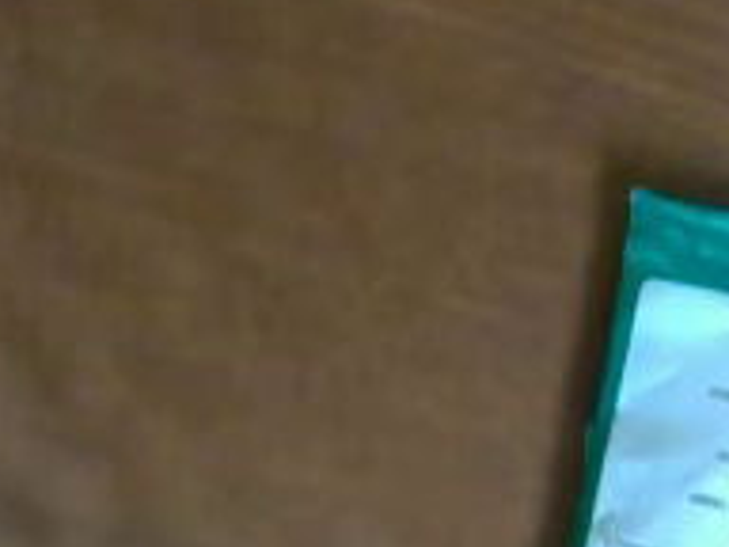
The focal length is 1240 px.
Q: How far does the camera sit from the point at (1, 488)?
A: 12.3 inches.
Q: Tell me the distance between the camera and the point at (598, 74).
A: 11.1 inches.
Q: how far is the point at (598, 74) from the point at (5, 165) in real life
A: 5.3 inches.
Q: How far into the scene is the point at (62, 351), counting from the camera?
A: 12.0 inches.
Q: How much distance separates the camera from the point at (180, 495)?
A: 12.1 inches.
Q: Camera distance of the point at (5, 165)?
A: 11.8 inches.
